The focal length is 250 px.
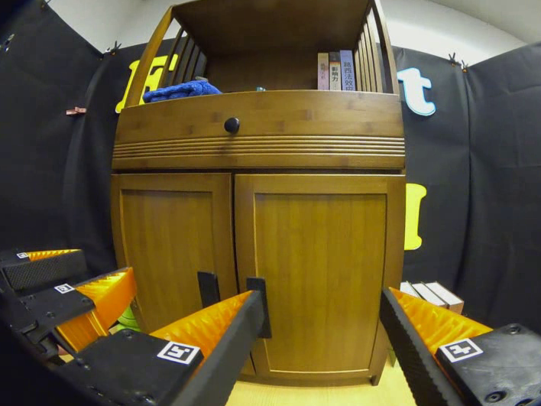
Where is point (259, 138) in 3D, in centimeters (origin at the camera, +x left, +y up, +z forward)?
(2.0, 11.5, 37.8)

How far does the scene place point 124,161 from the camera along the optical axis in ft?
1.34

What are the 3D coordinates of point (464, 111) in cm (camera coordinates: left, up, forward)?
(-93.9, 50.8, 84.7)

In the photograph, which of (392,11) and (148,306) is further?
(392,11)

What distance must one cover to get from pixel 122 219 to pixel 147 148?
162 millimetres

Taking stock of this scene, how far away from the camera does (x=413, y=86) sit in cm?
85.8

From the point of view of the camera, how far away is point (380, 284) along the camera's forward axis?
0.37 m

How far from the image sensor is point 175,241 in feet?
1.35

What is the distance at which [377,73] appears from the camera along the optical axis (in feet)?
1.52

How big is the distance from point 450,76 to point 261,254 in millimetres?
1319

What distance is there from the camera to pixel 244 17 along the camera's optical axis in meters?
0.53

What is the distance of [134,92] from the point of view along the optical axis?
42.0 cm

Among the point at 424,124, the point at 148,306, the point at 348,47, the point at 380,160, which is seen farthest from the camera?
the point at 424,124

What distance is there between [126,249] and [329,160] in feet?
1.42

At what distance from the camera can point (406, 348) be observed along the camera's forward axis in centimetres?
8.0

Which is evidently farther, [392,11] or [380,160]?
[392,11]

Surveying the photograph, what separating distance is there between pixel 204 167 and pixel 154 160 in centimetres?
10.2

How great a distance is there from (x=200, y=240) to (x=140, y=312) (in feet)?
0.92

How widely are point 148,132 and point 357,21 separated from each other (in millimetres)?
660

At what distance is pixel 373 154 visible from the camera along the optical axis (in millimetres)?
357

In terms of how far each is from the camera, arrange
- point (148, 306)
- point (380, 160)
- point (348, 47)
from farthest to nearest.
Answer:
point (348, 47), point (148, 306), point (380, 160)

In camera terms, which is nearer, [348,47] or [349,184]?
[349,184]

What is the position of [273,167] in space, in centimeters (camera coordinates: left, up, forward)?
(-0.4, 6.2, 37.9)
